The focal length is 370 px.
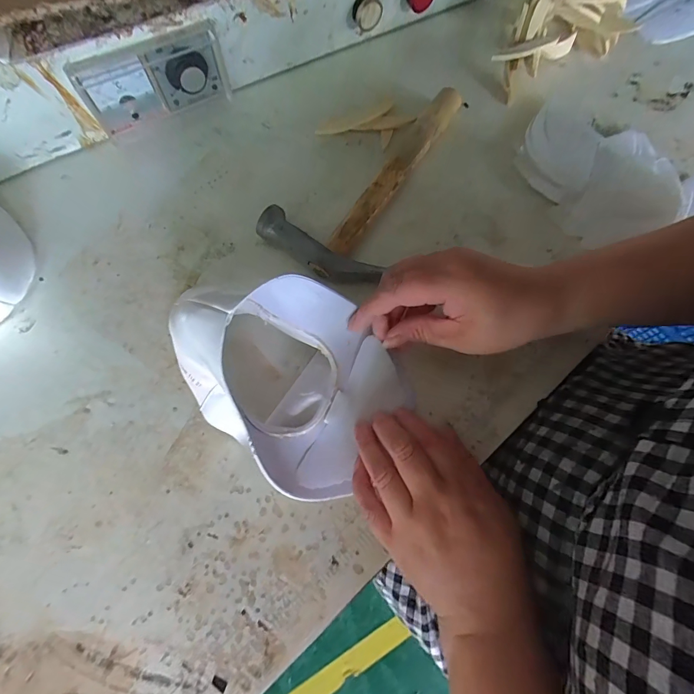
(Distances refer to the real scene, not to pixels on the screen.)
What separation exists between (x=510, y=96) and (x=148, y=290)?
1.329 feet

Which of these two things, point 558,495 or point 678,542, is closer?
point 678,542

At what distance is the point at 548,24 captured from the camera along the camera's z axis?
39.9cm

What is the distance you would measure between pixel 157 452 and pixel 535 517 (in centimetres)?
26.6

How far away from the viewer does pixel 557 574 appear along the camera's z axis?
0.227 m

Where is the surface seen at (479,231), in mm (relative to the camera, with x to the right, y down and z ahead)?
(124, -107, 347)

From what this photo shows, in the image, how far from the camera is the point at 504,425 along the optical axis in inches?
11.45

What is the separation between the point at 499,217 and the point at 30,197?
43.0 centimetres

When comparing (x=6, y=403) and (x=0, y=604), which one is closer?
(x=0, y=604)

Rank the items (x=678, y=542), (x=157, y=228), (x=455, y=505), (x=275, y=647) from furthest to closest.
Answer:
(x=157, y=228)
(x=275, y=647)
(x=455, y=505)
(x=678, y=542)

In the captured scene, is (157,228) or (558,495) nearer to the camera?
(558,495)

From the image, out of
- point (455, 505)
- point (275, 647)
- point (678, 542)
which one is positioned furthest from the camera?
point (275, 647)

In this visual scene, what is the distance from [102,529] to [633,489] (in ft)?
1.060

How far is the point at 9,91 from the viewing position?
0.289 meters

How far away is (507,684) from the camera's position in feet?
0.659

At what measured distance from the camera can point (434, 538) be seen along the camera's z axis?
21.9 cm

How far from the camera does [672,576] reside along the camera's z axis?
141mm

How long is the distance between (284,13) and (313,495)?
41.6 cm

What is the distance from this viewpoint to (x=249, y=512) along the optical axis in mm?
266

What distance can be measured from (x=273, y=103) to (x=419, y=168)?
16.2 cm

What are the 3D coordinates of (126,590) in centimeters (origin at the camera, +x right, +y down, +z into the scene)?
(-14.7, 16.2, 24.8)

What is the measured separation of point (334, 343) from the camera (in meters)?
0.284

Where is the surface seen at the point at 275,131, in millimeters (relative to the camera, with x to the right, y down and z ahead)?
(-71, -214, 369)
